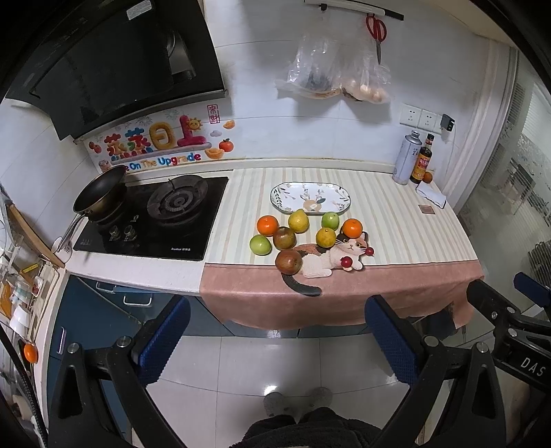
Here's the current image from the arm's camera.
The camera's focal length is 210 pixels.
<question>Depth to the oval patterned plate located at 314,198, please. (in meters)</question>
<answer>approximately 0.733 m</answer>
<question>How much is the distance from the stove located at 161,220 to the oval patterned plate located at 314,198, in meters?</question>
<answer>approximately 0.543 m</answer>
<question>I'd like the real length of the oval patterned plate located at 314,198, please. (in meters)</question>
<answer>approximately 0.281 m</answer>
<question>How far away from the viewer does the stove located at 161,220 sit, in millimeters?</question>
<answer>approximately 652 mm</answer>
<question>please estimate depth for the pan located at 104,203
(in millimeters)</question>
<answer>approximately 618 mm</answer>
